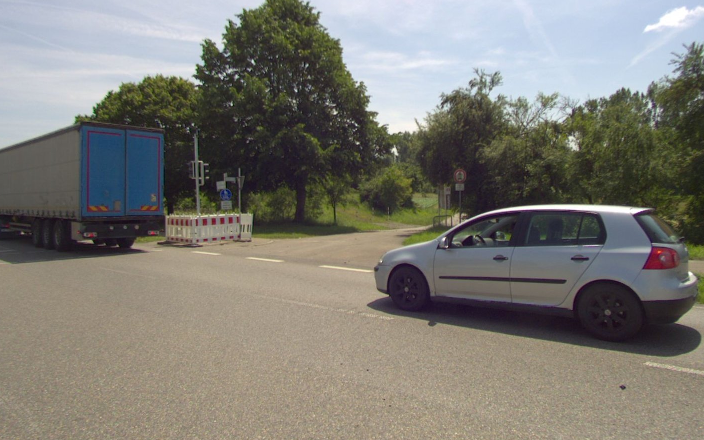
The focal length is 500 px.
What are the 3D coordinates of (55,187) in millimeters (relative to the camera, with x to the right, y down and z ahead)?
(-9853, -1069, 16575)

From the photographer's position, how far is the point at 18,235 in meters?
22.1

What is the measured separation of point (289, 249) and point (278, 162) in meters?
12.0

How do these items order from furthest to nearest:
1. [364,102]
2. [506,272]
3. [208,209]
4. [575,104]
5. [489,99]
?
[208,209] > [364,102] > [489,99] > [575,104] > [506,272]

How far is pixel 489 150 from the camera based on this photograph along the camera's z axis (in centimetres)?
2184

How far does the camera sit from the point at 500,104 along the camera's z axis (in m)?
24.3

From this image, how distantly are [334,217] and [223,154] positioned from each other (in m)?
10.9

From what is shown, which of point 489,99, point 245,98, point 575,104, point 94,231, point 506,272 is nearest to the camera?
point 506,272

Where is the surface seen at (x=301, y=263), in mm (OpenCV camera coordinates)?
(-1346, 1117, 13295)

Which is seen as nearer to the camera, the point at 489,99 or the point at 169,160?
the point at 169,160

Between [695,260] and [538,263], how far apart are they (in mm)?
1510

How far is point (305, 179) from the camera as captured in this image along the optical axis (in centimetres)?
2923

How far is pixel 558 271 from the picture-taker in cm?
566

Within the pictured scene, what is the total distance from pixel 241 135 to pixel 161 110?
670 cm

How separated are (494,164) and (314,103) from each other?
16550 millimetres

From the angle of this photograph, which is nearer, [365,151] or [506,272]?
[506,272]

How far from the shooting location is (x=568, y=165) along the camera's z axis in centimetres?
1929

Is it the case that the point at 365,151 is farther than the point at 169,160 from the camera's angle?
Yes

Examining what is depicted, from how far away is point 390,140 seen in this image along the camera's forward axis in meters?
31.1

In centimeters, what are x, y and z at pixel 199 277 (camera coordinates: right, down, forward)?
(-320, 117, 1053)

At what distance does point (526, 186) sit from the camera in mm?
21487

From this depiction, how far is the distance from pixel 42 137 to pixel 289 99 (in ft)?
43.8

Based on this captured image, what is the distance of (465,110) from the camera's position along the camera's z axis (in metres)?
22.8
